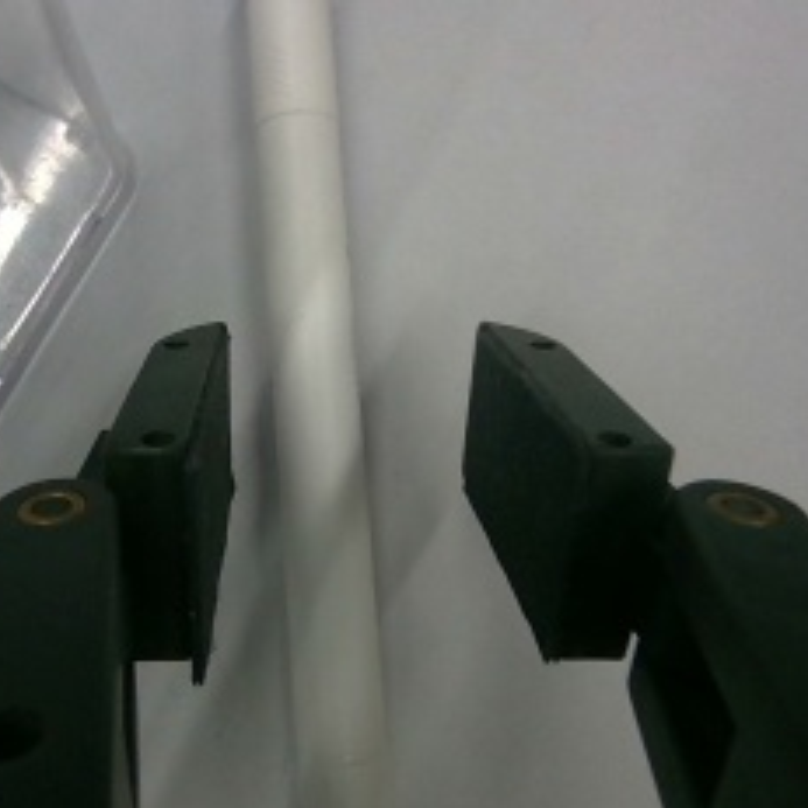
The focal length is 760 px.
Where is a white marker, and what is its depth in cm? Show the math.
Pixel: (316, 351)
Edges: (273, 422), (357, 417)
Apparent span = sqrt((357 - 273)^2 + (422 - 417)^2) = 84 px
Real span ≈ 1.2 cm
Distance from the camera = focal length * real span / apparent span = 760 * 1.2 / 84 = 10.9 cm
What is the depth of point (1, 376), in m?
0.119
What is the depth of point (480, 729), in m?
0.119
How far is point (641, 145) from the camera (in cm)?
12.5
